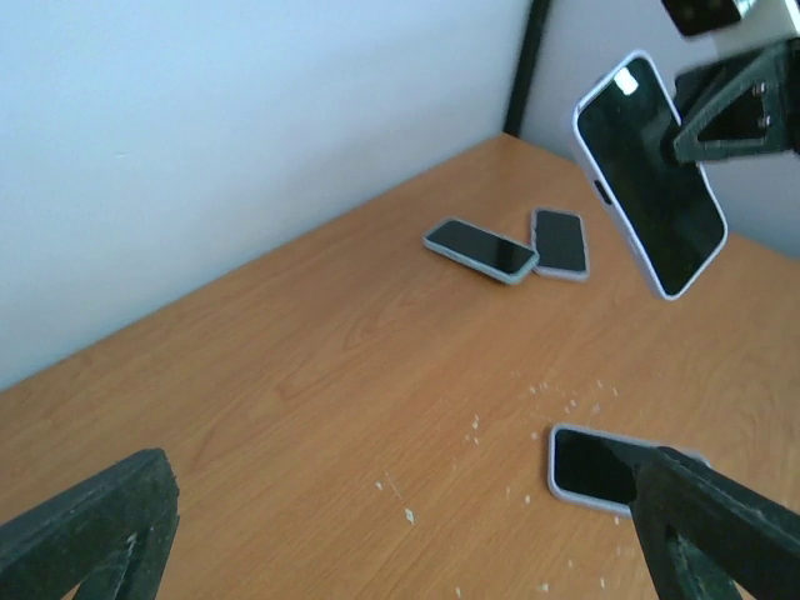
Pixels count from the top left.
whats the distance gripper tips -> the phone case at [581, 153]
A rough figure will do. Reply in plain English.
Answer: Distance from the claw tips to the phone case at [581, 153] is estimated at 0.25 m.
